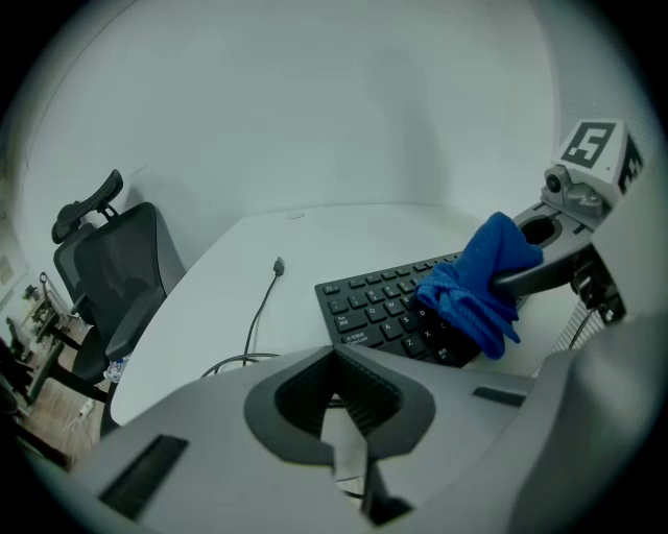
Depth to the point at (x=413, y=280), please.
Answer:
Looks like 16.5 cm.
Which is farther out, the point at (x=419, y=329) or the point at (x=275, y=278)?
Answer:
The point at (x=275, y=278) lies farther out.
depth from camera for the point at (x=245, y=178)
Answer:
Somewhere near 43.4 cm.
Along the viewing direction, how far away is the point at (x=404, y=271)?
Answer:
Somewhere near 17.8 cm.
